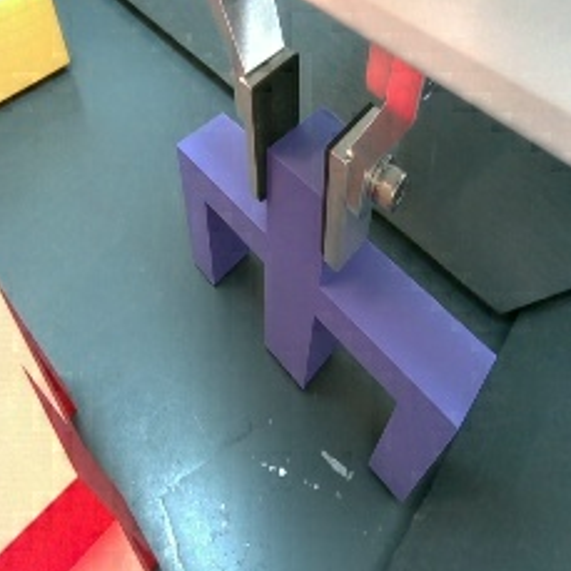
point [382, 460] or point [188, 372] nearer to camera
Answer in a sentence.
Point [382, 460] is nearer.
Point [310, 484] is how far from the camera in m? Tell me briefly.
Around 0.191 m.
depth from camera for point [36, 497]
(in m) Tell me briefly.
Somewhere near 0.087 m.
